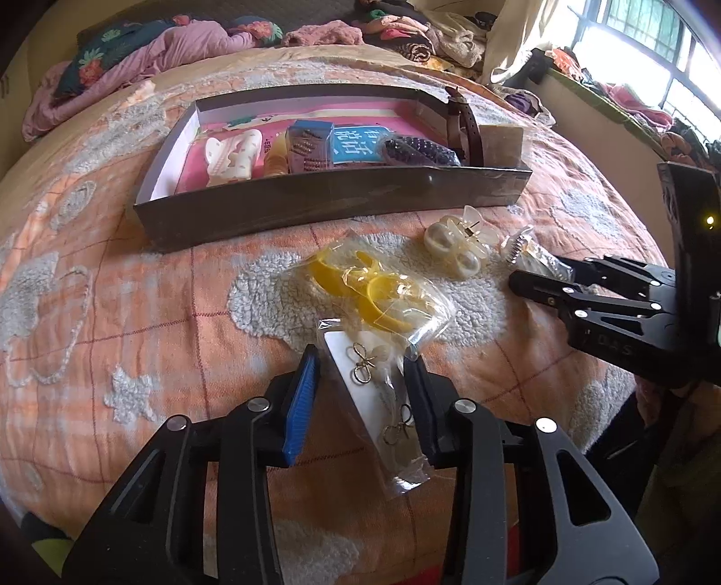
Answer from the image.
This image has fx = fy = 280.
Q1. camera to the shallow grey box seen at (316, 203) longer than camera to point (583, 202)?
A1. no

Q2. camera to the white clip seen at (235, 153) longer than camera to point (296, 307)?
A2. yes

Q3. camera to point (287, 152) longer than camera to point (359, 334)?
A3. yes

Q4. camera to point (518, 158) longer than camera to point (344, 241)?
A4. yes

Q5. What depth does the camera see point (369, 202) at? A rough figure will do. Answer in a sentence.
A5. Relative to the camera, point (369, 202) sits at a depth of 0.17 m.

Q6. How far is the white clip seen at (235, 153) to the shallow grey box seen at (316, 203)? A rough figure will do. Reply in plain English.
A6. Straight-line distance, the white clip seen at (235, 153) to the shallow grey box seen at (316, 203): 0.08 m.

